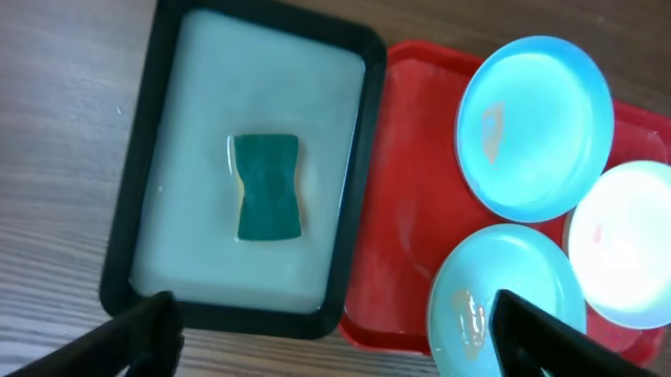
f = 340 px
Query: Fingertip proximity: the black-rimmed tray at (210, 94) or the green sponge?
Result: The green sponge is the nearer one.
